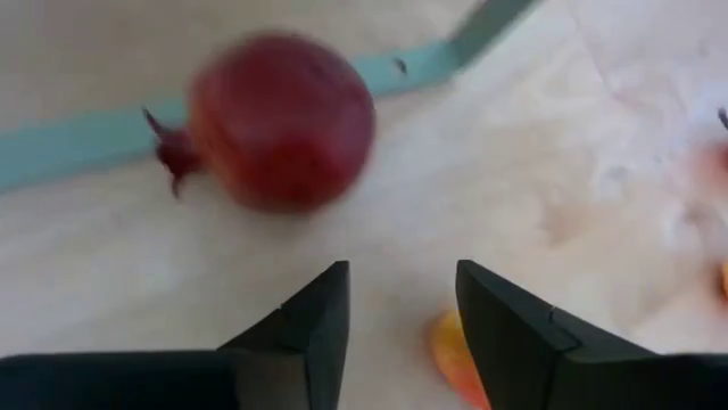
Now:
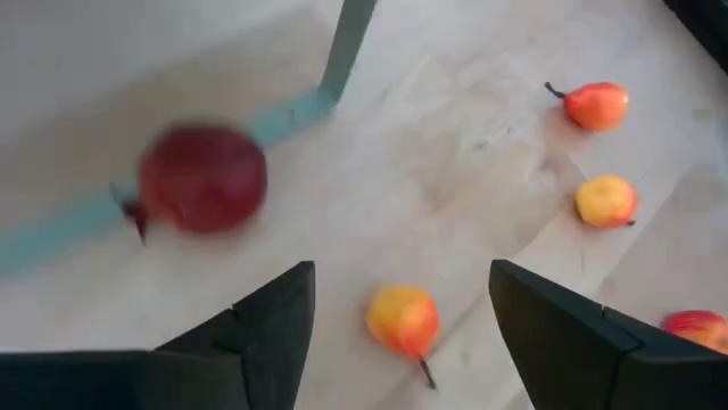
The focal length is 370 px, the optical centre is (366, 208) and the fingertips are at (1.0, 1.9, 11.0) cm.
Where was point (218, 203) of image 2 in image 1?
[304, 164]
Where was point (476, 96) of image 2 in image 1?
[627, 107]
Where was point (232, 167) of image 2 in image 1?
[336, 117]
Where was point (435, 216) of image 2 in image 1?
[550, 251]
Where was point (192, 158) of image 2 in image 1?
[283, 89]
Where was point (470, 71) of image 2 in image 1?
[625, 73]
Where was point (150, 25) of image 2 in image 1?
out of view
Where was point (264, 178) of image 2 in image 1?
[369, 143]
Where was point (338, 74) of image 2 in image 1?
[480, 31]
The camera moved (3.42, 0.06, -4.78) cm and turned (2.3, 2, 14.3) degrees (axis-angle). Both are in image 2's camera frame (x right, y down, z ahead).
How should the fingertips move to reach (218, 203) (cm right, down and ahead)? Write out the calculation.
Same point in image 1: (304, 164)
Lens distortion: small
Corrected for the turn = (304, 164) rotated by (-2.3, -2, -14.3) degrees = (284, 197)
Parallax in x = 284 - 218 = 66 px
Pixels from centre = 284 - 366 = -82 px
Depth = (focal length · move right - pixels from centre · move ahead) / parallax = (370 · 3.42 - (-82) · (-4.78)) / 66 = (1265.4 - 391.96) / 66 = 873.44 / 66 = 13.2 cm
Right of the camera = (x - centre x) · depth / focal length = (218 - 366) · 13.2 / 370 = -5.3 cm
Down from the camera = (y - centre y) · depth / focal length = (203 - 208) · 13.2 / 370 = -0.2 cm
Offset = (right, down, depth) - fingertips = (-5.3, -0.2, 13.2) - (1.0, 1.9, 11.0) = (-6.3, -2.1, 2.2) cm
Between the fingers? no
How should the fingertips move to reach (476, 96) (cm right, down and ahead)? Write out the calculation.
Same point in image 1: (627, 107)
Lens distortion: small
Corrected for the turn = (627, 107) rotated by (-2.3, -2, -14.3) degrees = (575, 67)
Parallax in x = 575 - 476 = 99 px
Pixels from centre = 575 - 366 = 209 px
Depth = (focal length · move right - pixels from centre · move ahead) / parallax = (370 · 3.42 - 209 · (-4.78)) / 99 = (1265.4 - (-999.02)) / 99 = 2264.42 / 99 = 22.9 cm
Right of the camera = (x - centre x) · depth / focal length = (476 - 366) · 22.9 / 370 = 6.8 cm
Down from the camera = (y - centre y) · depth / focal length = (96 - 208) · 22.9 / 370 = -6.9 cm
Offset = (right, down, depth) - fingertips = (6.8, -6.9, 22.9) - (1.0, 1.9, 11.0) = (5.8, -8.8, 11.9) cm
Between the fingers? no
